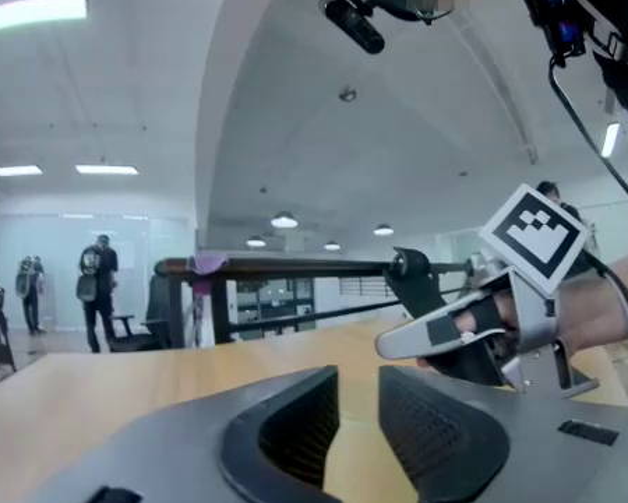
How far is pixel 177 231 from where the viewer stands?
435.8 centimetres

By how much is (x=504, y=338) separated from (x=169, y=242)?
5212 mm

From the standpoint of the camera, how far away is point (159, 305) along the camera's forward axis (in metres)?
1.78

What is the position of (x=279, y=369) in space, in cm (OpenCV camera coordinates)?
(-7.7, 24.0, 39.9)

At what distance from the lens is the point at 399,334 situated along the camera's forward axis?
152 millimetres

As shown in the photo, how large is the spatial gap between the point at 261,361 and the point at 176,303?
0.42 meters

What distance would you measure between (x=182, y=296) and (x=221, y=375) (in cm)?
42.1

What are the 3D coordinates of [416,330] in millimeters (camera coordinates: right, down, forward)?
(79, 62, 145)

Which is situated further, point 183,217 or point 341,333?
point 183,217

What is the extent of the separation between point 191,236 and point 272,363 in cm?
488.2

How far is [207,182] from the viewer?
270.8cm

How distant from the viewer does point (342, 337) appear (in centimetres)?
60.0

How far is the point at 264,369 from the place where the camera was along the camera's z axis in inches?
15.85

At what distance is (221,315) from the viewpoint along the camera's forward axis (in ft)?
2.39

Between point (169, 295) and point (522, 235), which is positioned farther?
point (169, 295)

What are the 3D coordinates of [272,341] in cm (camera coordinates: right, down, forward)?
(-12.8, 26.5, 59.6)

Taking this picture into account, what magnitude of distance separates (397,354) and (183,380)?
1.387 feet

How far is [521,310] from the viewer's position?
0.327 feet

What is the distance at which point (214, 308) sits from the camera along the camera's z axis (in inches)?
28.32

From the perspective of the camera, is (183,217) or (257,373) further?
(183,217)

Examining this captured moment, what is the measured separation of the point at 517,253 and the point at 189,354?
0.68 metres

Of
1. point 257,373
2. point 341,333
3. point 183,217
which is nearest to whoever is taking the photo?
point 257,373

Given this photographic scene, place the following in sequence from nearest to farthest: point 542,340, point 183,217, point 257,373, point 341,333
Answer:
point 542,340 → point 257,373 → point 341,333 → point 183,217
